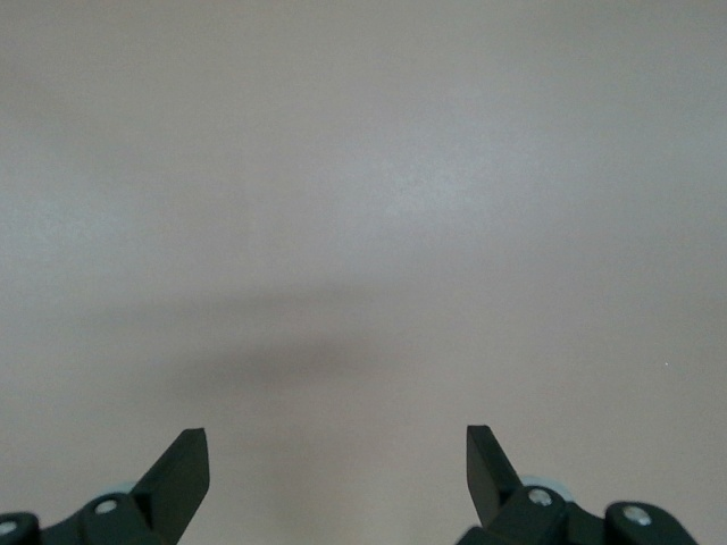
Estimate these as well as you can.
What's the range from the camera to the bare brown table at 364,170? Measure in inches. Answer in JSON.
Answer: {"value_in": 22.9}
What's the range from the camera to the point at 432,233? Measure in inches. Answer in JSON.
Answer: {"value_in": 23.1}
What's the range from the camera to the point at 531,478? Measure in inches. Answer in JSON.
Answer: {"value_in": 24.3}
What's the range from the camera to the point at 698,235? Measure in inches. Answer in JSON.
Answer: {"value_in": 22.9}
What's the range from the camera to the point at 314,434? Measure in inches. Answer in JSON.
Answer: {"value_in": 24.4}
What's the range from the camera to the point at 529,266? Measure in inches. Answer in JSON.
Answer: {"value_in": 23.2}
